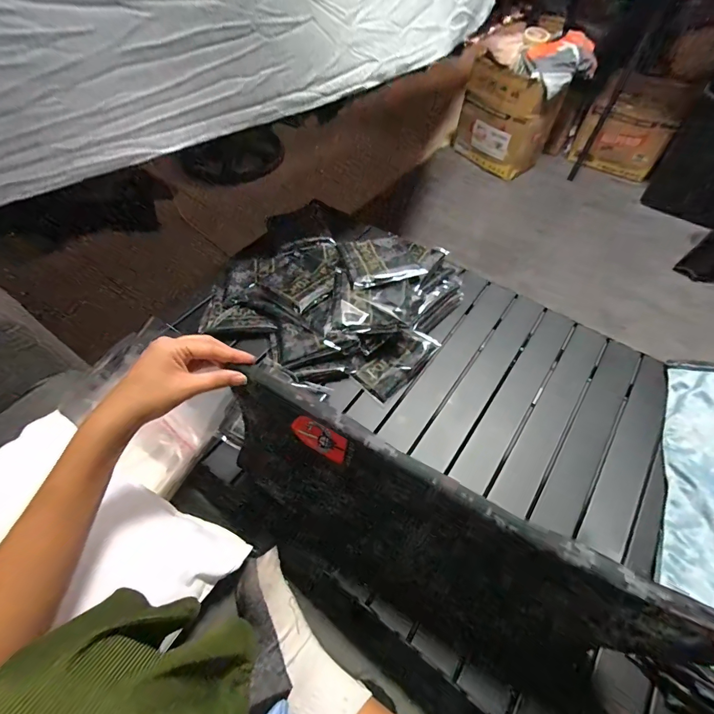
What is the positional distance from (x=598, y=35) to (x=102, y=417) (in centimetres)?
220.5

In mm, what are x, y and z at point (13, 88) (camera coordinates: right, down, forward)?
(-426, -333, 464)

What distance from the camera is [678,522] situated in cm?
49.5

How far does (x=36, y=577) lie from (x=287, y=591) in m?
0.27

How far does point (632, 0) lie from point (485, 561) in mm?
2083

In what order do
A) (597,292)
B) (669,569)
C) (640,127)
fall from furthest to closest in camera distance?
(640,127), (597,292), (669,569)

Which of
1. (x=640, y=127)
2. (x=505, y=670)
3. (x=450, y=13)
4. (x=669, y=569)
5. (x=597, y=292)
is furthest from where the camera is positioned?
(x=640, y=127)

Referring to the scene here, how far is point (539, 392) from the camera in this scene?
0.61m

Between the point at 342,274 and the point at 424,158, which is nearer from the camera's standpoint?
the point at 342,274

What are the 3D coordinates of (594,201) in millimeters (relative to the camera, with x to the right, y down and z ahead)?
(1103, -724, 1737)

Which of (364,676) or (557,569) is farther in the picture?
(364,676)

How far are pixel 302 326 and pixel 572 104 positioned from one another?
1937 millimetres

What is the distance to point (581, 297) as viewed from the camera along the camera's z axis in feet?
4.34

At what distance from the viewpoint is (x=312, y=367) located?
0.61 metres

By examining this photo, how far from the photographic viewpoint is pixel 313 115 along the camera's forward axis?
1792 mm

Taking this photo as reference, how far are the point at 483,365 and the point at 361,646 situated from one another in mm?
443

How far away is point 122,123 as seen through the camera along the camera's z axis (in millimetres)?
525

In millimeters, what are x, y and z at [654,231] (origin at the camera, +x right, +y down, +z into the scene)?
(1302, -551, 1639)

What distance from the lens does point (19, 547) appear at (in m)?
0.28

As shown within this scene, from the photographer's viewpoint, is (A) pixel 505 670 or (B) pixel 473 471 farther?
(B) pixel 473 471

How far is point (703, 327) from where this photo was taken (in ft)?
5.10

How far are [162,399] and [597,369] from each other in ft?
2.17

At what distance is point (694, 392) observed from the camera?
1.948ft
